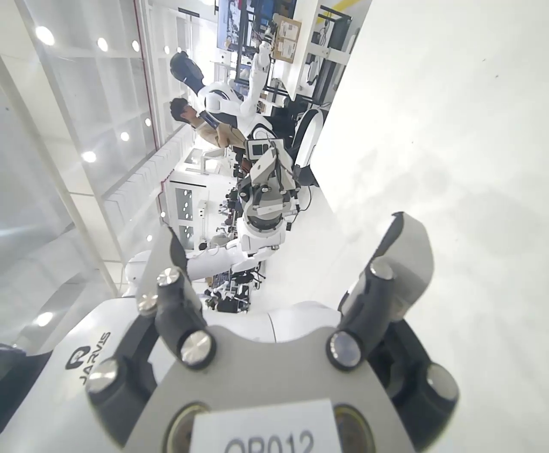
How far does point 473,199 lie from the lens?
0.188 metres

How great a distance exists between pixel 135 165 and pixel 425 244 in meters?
5.202

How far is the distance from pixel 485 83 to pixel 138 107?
5239mm

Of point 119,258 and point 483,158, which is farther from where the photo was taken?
point 119,258

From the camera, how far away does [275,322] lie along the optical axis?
17.17 inches

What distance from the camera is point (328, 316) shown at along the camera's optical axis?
0.455 m

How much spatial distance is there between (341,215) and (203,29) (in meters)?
5.316

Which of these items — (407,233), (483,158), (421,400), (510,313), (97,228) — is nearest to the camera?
(421,400)

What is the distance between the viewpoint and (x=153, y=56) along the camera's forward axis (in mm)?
3781

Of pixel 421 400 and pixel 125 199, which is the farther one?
pixel 125 199

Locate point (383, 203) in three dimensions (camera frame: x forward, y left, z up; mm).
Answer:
(306, -152, 14)

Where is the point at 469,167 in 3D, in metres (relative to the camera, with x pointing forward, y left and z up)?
(0.193, -0.183, 0.045)

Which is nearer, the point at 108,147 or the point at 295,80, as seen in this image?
the point at 295,80

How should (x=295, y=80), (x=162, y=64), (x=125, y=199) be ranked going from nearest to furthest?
(x=295, y=80) → (x=125, y=199) → (x=162, y=64)

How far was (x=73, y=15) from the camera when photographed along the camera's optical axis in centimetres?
249.2

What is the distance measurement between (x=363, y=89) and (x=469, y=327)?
1.346 ft

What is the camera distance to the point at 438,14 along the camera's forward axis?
0.238 m

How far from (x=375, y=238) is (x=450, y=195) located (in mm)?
130

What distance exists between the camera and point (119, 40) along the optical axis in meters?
3.222

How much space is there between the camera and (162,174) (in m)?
4.366

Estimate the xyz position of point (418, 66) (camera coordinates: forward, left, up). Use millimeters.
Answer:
(261, -177, 198)

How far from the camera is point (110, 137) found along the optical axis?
3.367 metres

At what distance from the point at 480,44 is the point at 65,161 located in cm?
415.8
